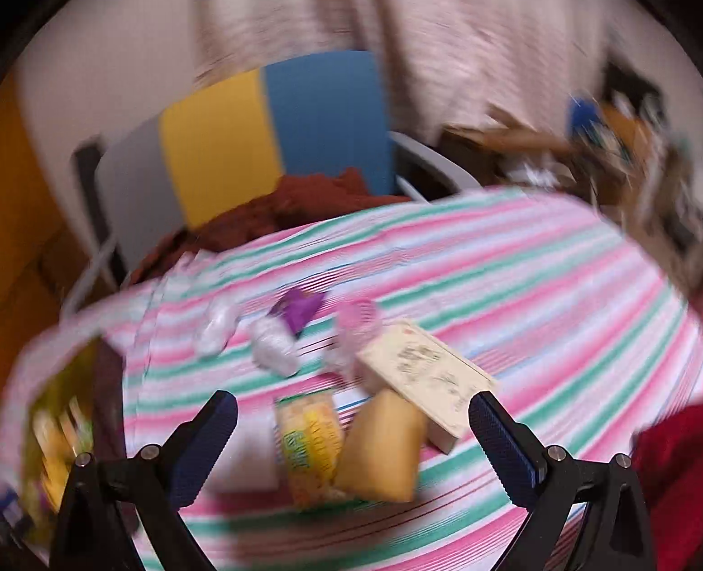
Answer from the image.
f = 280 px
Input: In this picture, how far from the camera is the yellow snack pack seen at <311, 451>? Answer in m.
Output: approx. 0.178 meters
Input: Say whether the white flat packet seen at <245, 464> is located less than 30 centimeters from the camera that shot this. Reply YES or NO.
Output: YES
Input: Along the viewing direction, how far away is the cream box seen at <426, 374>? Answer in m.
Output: approx. 0.182 meters
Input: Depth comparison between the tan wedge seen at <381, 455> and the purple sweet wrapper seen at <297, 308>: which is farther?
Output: the purple sweet wrapper
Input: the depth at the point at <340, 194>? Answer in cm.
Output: approx. 46.4 centimeters
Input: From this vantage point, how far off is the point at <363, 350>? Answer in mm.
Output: approx. 207 millimeters
